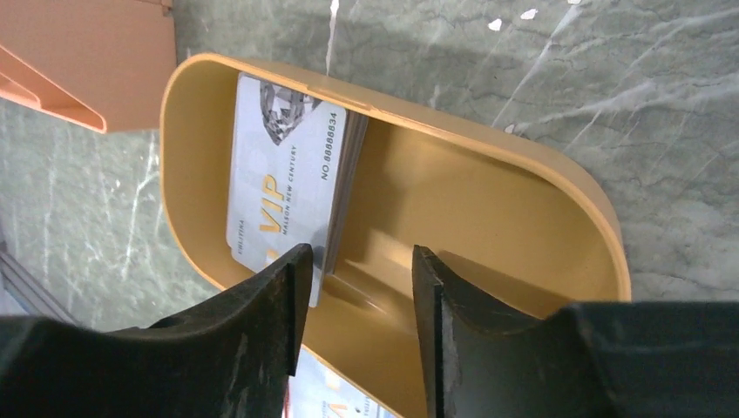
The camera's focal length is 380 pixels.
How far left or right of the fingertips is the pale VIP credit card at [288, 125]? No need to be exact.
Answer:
0.03 metres to the left
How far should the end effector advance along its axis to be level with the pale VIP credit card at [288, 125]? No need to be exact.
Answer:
Roughly 0.03 metres
